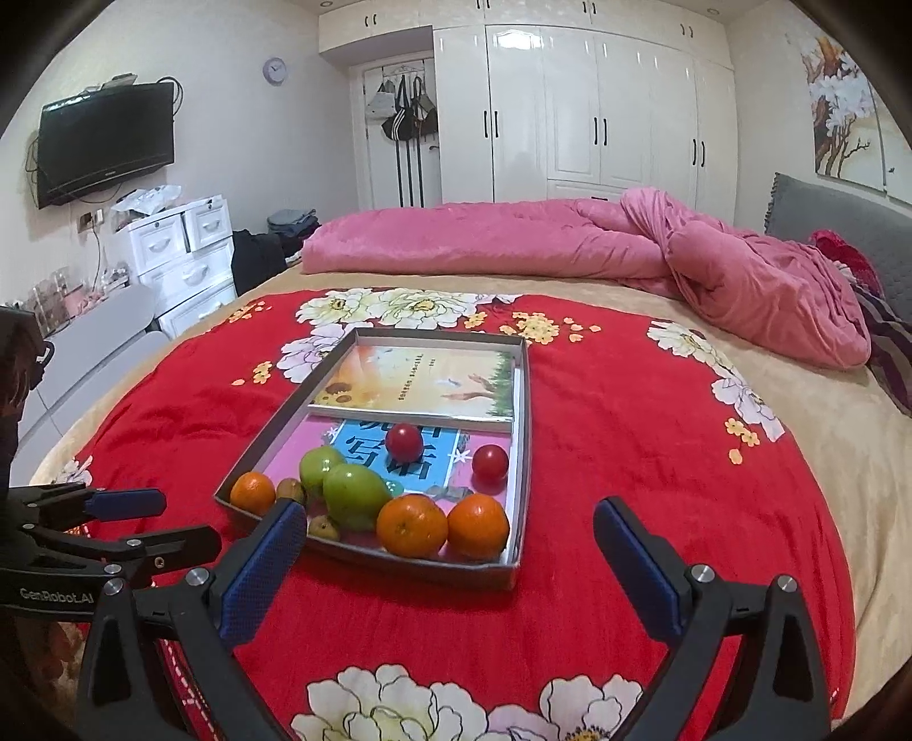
deeper of the pink duvet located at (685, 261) and the book located at (381, 382)	The pink duvet
width of the orange located at (410, 521)	4.1 centimeters
the orange located at (410, 521) depth from viewpoint	18.3 centimeters
